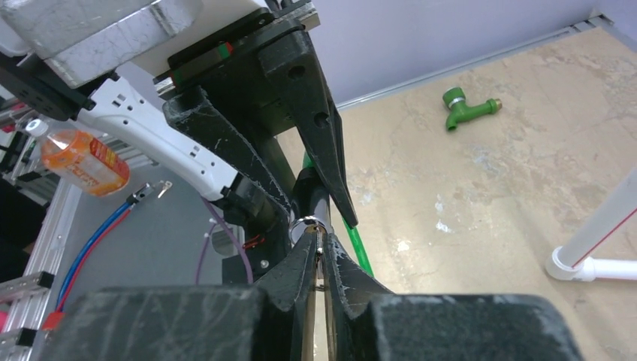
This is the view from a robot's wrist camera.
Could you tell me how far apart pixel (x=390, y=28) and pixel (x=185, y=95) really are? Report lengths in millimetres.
About 625 mm apart.
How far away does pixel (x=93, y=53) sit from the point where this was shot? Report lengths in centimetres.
Maybe 9.0 cm.
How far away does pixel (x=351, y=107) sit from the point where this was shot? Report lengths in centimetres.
71.4 cm from the camera.
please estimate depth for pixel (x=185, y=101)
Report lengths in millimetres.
Around 141 mm.
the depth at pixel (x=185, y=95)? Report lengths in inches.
Depth: 5.6 in.
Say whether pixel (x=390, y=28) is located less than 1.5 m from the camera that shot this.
yes
